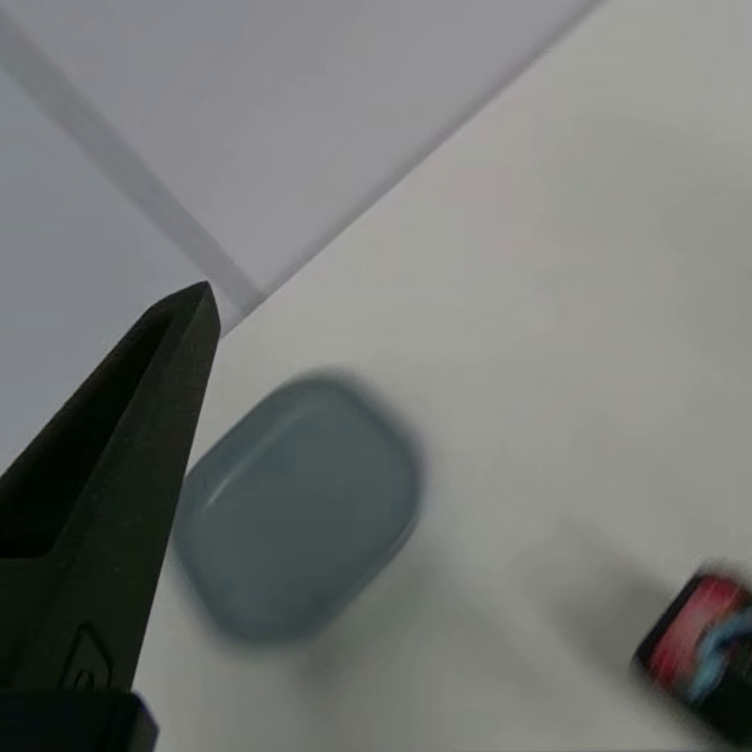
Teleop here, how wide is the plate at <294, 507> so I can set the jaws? ~14 cm
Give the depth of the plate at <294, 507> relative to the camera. ~43 cm
